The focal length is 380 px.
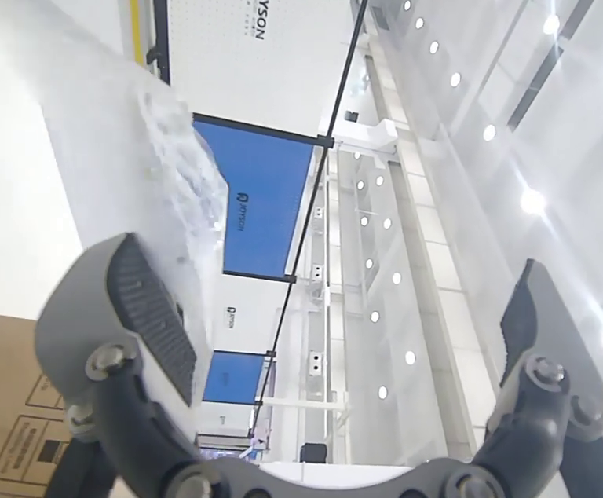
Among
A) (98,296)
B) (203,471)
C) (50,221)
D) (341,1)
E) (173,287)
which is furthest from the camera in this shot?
(341,1)

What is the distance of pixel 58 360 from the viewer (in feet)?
0.27

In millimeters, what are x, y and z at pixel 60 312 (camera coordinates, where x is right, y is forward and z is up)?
(-54, 87, -14)

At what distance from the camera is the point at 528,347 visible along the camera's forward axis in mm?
89

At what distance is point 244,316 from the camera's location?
3911 millimetres

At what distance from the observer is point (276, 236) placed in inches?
121.94

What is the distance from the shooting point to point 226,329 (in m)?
4.07

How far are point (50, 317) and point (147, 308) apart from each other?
0.02m

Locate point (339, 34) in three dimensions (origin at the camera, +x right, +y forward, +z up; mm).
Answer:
(208, 2047, 1196)

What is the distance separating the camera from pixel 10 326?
24.3cm

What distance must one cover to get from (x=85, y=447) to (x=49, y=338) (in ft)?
0.08

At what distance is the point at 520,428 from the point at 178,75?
2.53 meters

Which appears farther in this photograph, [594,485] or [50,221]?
[50,221]

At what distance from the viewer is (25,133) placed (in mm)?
336

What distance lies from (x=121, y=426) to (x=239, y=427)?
237.30 inches

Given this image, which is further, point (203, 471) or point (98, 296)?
point (98, 296)

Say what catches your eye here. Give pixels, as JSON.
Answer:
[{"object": "clear tape strip", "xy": [171, 158]}]

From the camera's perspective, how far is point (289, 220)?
2.99m
